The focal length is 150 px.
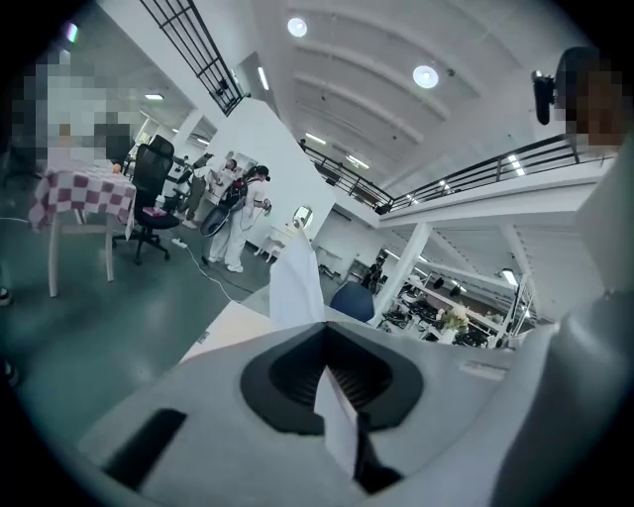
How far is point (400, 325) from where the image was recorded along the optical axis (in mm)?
2428

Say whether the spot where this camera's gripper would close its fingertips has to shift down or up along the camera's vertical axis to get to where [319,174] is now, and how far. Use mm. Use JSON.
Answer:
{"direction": "up", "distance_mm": 1904}

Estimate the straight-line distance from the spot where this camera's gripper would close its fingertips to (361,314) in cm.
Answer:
137.6

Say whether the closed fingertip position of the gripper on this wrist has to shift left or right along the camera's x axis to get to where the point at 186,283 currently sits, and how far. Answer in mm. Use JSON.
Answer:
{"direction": "left", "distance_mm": 1418}

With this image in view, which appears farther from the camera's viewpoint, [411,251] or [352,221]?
[352,221]

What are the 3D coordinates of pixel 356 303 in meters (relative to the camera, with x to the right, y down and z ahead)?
(0.327, 0.499, 1.350)

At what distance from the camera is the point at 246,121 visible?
298.5 centimetres

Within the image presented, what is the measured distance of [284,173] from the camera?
3.294 m

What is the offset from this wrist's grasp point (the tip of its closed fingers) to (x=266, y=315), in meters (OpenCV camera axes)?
(-0.177, 0.148, 0.319)

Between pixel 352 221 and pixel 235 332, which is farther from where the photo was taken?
pixel 352 221

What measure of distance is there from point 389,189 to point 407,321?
6.810 metres

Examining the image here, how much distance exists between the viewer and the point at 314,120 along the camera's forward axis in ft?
19.322

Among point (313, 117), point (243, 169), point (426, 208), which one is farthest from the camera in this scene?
point (313, 117)

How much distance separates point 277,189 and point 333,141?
5.801 m

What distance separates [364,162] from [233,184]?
7603mm

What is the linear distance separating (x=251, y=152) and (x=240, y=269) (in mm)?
2962

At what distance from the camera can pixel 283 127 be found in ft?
10.279

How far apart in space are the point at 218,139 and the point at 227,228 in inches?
124.36

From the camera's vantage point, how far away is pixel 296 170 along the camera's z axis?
3.314 m

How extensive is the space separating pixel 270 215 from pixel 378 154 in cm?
616.4

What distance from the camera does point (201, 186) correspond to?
2232 mm

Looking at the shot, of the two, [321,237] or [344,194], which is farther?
[321,237]

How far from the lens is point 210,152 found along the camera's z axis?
9.755 ft

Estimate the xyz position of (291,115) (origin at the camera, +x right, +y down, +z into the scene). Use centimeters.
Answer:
(-140.0, -639.9, 554.9)

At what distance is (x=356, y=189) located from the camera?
17.035 feet

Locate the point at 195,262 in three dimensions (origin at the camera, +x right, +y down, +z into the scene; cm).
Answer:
(-163.8, 15.7, 161.1)

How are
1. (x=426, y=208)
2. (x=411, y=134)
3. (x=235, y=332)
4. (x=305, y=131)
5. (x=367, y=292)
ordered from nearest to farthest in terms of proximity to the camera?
(x=235, y=332)
(x=367, y=292)
(x=426, y=208)
(x=411, y=134)
(x=305, y=131)
